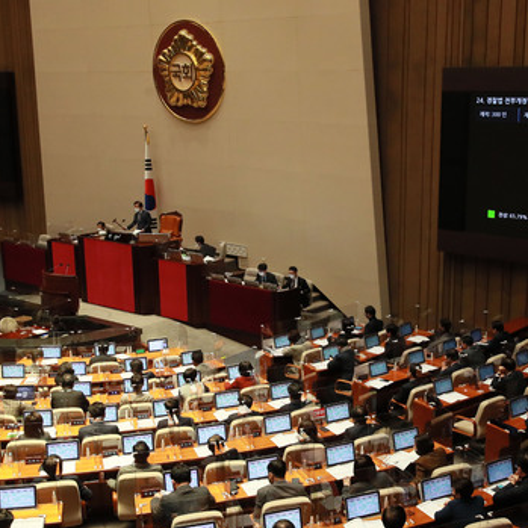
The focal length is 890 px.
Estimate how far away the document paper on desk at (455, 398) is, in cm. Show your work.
Edge pixels: (437, 397), (468, 397)
Actual size ≈ 40.2 cm
Size in the image = 468 − 437 = 31 px
Distance = focal length × actual size / size in the image = 890 × 40.2 / 31 = 1154.1 cm
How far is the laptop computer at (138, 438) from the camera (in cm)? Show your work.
Edge pixels: (122, 444), (153, 440)
Actual size ≈ 34.4 cm
Size in the image = √((153 − 122)² + (444 − 440)²) = 31 px
Distance = focal length × actual size / size in the image = 890 × 34.4 / 31 = 987.6 cm
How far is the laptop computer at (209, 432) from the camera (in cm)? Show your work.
Edge pixels: (196, 434), (226, 431)
Actual size ≈ 33.7 cm
Size in the image = √((226 − 196)² + (434 − 431)²) = 30 px
Distance = focal length × actual size / size in the image = 890 × 33.7 / 30 = 999.8 cm
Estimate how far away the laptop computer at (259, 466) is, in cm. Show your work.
Edge pixels: (248, 459), (275, 459)
Actual size ≈ 27.2 cm
Size in the image = 275 − 248 = 27 px
Distance = focal length × actual size / size in the image = 890 × 27.2 / 27 = 896.6 cm
